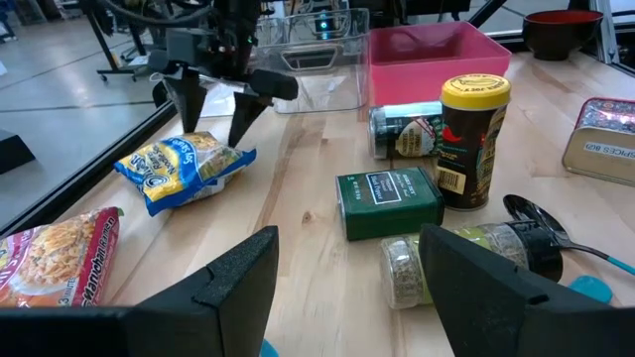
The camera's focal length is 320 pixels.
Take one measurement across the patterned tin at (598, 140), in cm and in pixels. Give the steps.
True size ≈ 8.0 cm
Edge pixels: (598, 97), (598, 178)
Size in pixels = 178 − 97 = 81 px
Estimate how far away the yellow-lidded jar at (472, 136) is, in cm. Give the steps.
True size ≈ 11.2 cm
Edge pixels: (469, 209), (476, 73)
Size in pixels = √((476 − 469)² + (209 − 73)²) = 136 px
Distance = focal length × true size / size in pixels = 320 × 11.2 / 136 = 26.4 cm
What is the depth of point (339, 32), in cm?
51.5
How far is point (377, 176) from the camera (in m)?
0.286
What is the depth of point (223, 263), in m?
0.077
